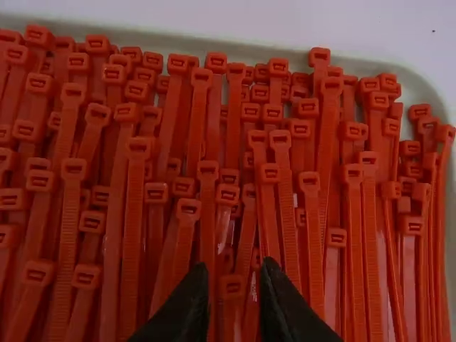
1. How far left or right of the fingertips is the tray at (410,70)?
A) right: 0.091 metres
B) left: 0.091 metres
A
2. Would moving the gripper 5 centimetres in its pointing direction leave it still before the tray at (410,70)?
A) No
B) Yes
B
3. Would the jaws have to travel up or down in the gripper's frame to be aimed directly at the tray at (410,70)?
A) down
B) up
B
